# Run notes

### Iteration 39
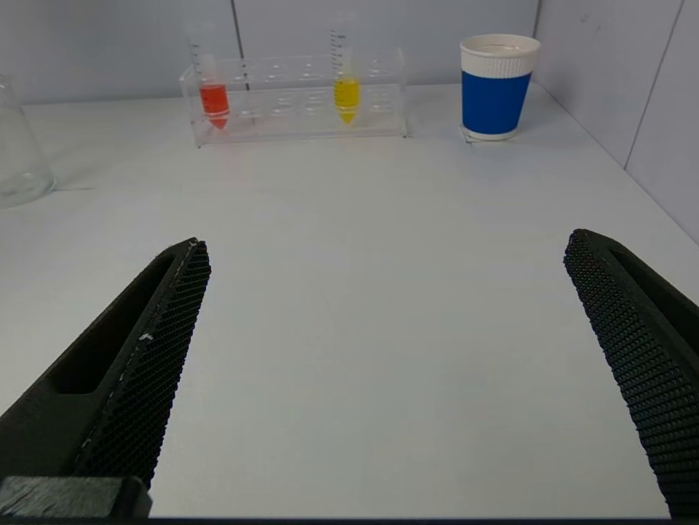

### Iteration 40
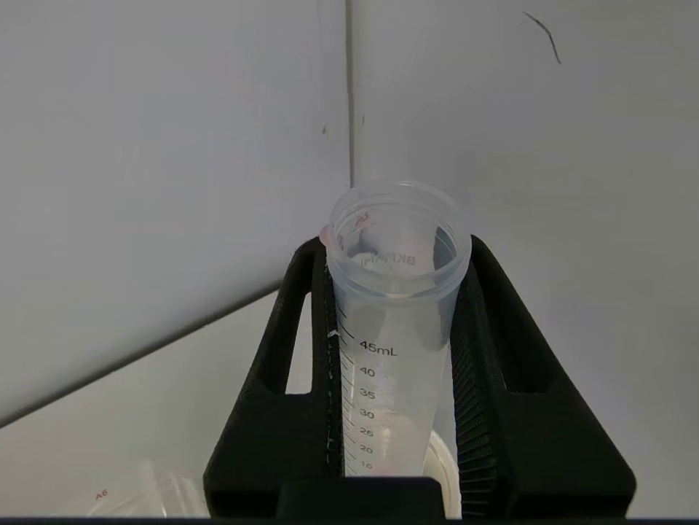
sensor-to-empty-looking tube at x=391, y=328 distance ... 5.8 inches
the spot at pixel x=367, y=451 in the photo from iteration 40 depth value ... 7.4 inches
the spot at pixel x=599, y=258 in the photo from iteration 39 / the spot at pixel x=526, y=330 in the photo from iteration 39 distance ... 7.7 inches
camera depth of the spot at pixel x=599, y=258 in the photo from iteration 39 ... 4.1 inches
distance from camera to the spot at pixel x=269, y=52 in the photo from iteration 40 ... 9.4 inches
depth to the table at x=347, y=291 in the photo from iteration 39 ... 12.8 inches
